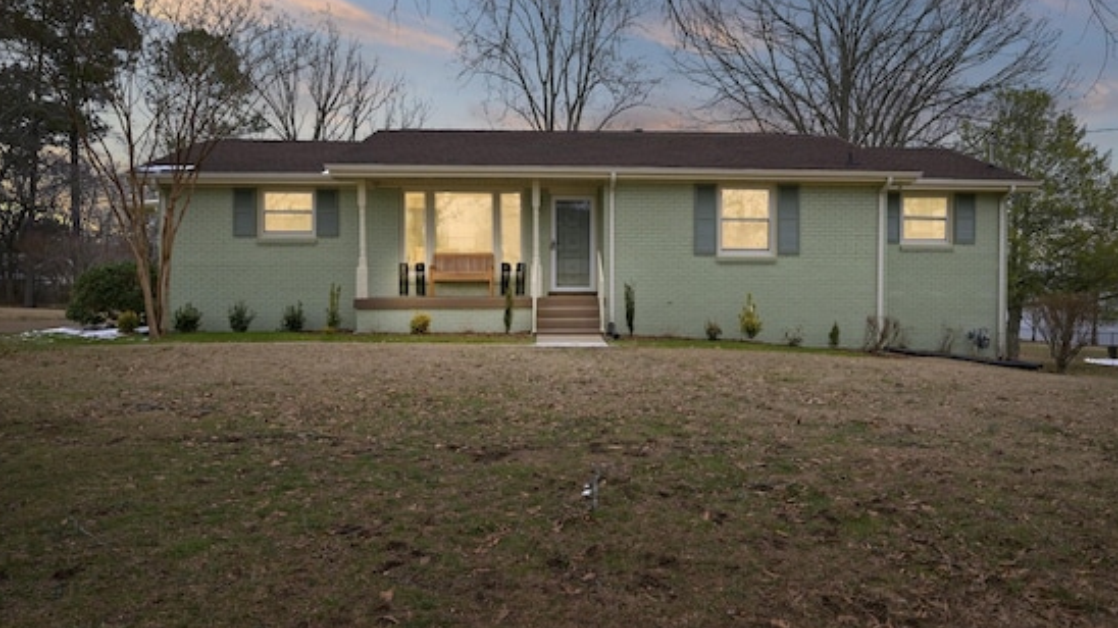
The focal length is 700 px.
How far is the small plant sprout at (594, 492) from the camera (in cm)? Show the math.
Opposite edges: (600, 469), (590, 511)
Real span ≈ 27.3 cm
Span in pixels = sqrt((600 - 590)^2 + (511 - 469)^2) = 43 px
Depth = focal length * real span / span in pixels = 700 * 27.3 / 43 = 444.4 cm
